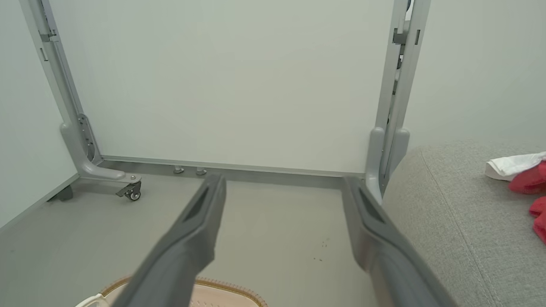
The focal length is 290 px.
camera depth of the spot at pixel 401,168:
0.547 m
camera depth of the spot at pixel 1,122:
0.691 m
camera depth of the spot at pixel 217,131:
0.932 m
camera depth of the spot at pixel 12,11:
0.695 m
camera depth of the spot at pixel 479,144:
0.476 m
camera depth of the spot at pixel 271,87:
0.838 m
